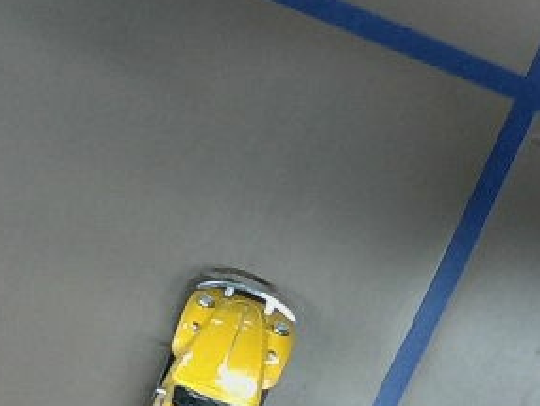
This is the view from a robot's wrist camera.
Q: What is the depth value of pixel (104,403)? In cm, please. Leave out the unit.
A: 38.8
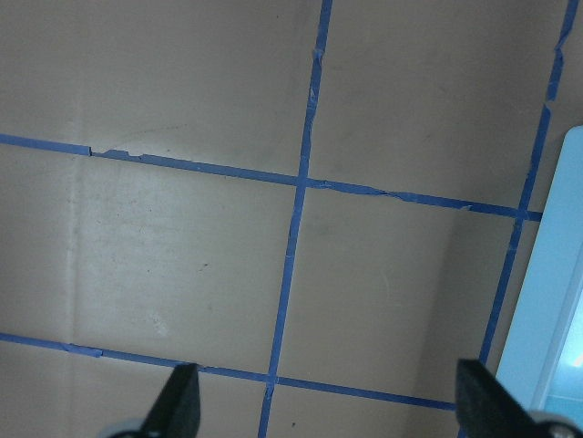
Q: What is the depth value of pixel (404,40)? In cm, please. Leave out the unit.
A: 42.3
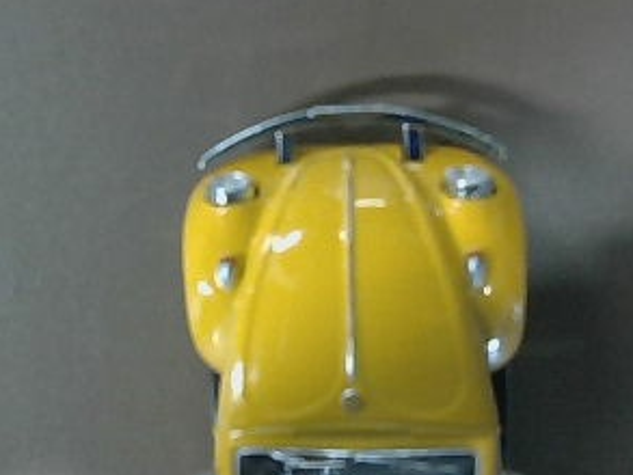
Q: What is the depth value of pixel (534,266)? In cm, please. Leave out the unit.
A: 16.1
